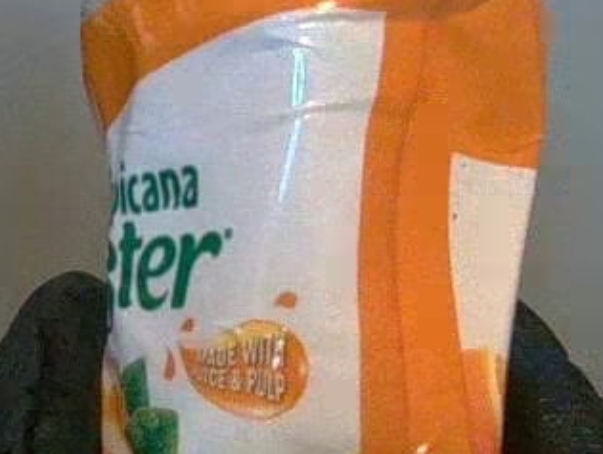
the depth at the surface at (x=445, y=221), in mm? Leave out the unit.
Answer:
67
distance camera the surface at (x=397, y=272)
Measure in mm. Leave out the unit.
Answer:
65
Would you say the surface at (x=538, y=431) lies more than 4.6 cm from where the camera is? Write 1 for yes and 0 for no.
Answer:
1
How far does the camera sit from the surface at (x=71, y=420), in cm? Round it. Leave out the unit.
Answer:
6
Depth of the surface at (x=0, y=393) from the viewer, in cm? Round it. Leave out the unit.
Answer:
7
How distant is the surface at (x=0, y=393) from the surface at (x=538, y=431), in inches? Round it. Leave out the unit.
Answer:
2
